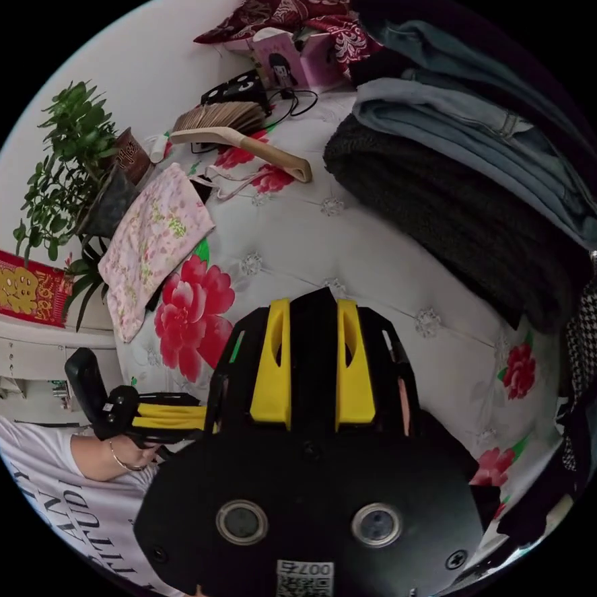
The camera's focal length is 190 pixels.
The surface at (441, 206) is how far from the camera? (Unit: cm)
16.6 cm
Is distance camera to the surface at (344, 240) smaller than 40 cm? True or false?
True
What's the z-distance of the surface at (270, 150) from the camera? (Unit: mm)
267 mm
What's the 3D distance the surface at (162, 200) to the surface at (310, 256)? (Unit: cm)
34.0 cm
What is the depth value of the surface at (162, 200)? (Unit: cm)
30.7 cm
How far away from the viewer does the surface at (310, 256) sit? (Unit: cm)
25.0 cm
